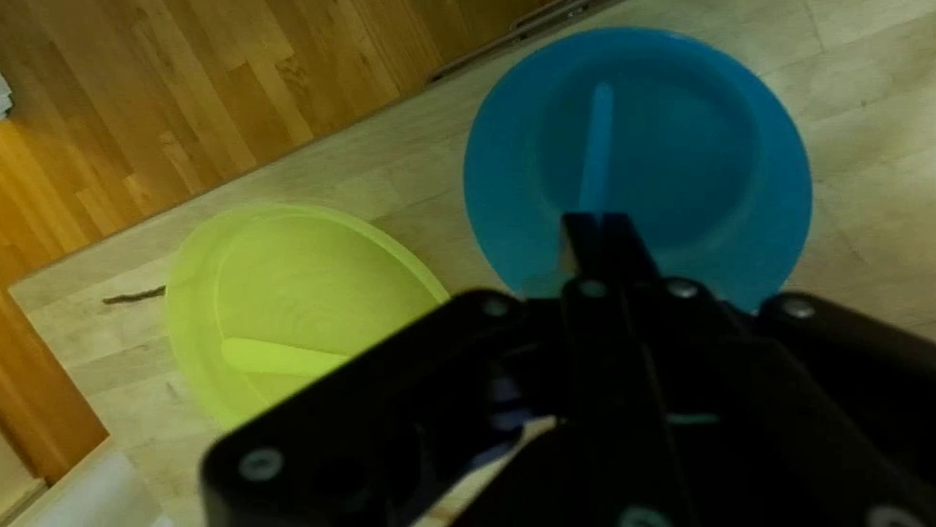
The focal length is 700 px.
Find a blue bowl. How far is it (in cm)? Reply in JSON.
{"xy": [708, 185], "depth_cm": 27.7}
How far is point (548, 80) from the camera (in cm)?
27.6
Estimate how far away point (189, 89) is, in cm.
152.5
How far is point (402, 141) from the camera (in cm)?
31.8
